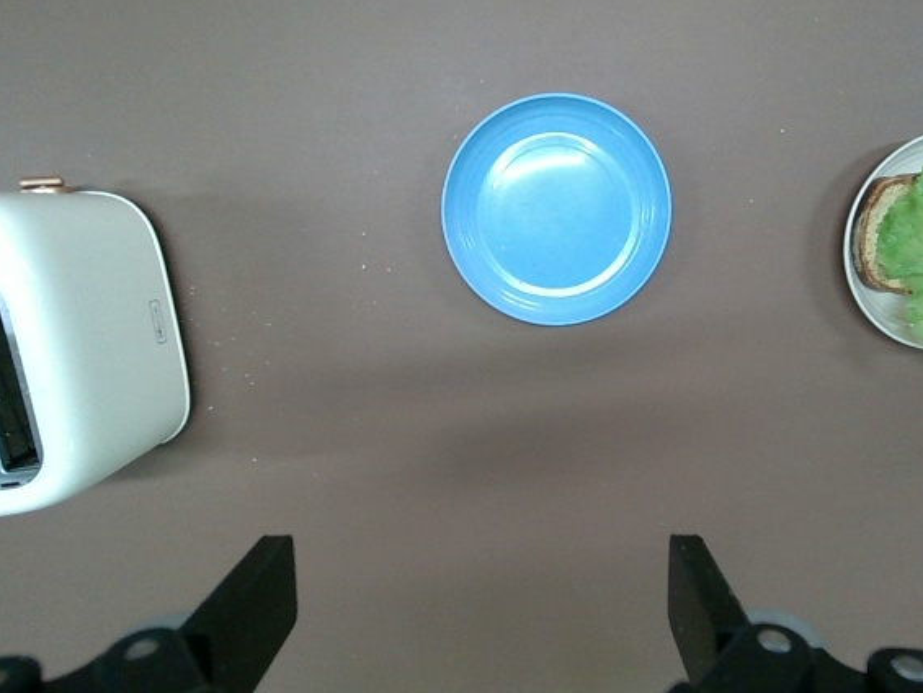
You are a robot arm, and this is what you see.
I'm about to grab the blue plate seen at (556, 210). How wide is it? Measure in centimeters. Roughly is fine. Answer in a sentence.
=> Measured across, the blue plate seen at (556, 210) comes to 20 centimeters.
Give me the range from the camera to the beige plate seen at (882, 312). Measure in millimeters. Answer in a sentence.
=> The range from the camera to the beige plate seen at (882, 312) is 579 millimeters.
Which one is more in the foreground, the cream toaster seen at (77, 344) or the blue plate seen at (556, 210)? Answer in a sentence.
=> In the comparison between the cream toaster seen at (77, 344) and the blue plate seen at (556, 210), the closer to the camera is the cream toaster.
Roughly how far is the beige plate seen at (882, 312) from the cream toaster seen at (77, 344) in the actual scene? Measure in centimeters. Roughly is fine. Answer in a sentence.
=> The straight-line distance between the beige plate seen at (882, 312) and the cream toaster seen at (77, 344) is 66 centimeters.
